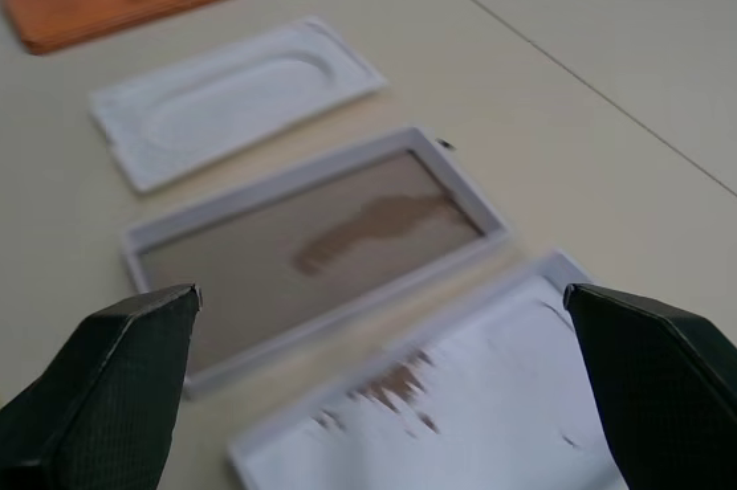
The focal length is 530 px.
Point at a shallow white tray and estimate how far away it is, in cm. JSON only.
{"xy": [191, 113], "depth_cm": 36.3}
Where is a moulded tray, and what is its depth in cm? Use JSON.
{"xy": [294, 252], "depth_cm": 29.4}
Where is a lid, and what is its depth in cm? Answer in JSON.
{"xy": [692, 415], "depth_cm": 6.5}
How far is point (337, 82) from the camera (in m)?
0.38
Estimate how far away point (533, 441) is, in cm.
23.9
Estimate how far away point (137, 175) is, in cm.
33.0
